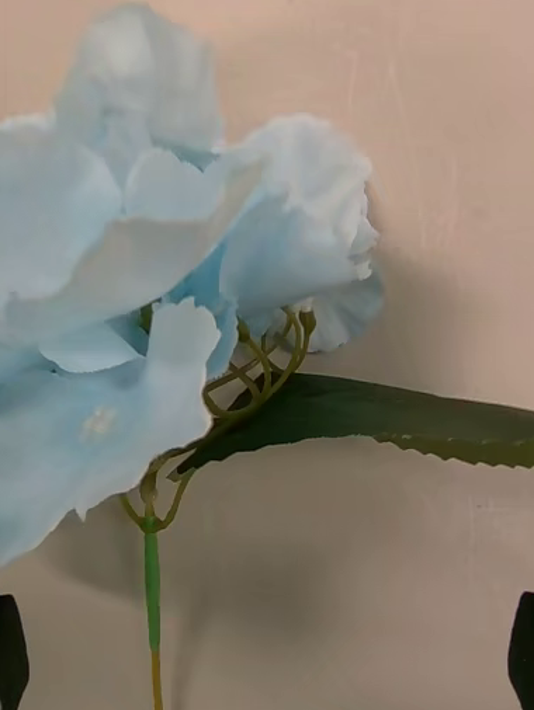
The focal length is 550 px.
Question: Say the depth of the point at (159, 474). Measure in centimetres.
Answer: It's roughly 18.2 centimetres from the lens.

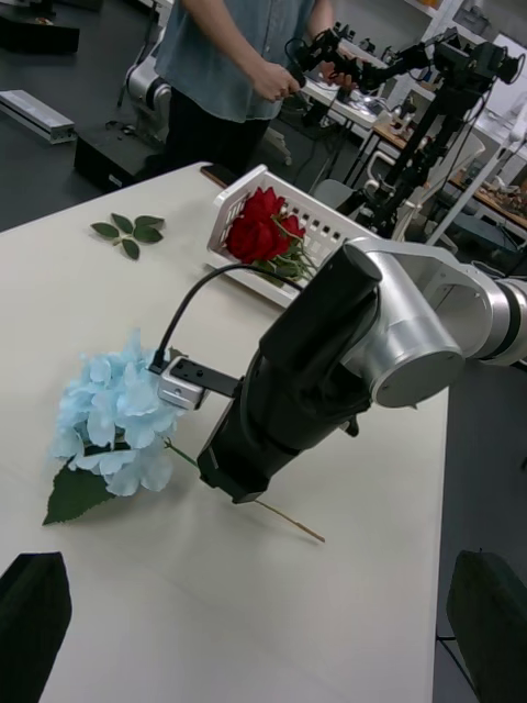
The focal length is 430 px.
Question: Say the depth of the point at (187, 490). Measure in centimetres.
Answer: It's roughly 45.5 centimetres from the lens.

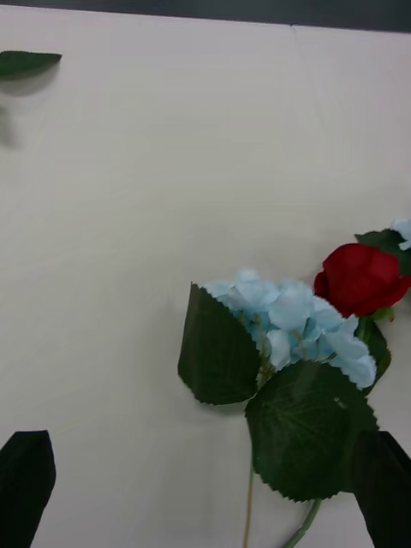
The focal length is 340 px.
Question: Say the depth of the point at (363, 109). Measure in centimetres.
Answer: It's roughly 43.0 centimetres from the lens.

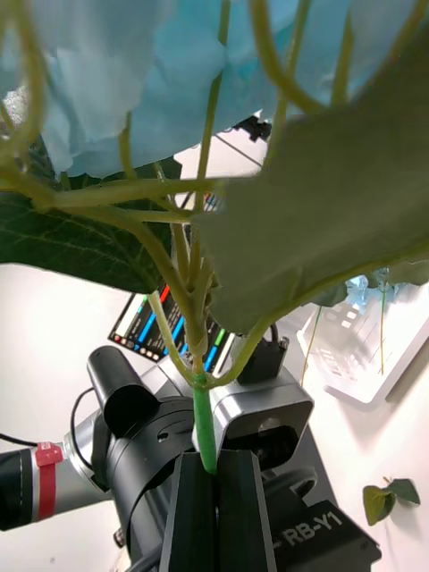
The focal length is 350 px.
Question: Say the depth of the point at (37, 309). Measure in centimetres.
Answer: It's roughly 258.6 centimetres from the lens.

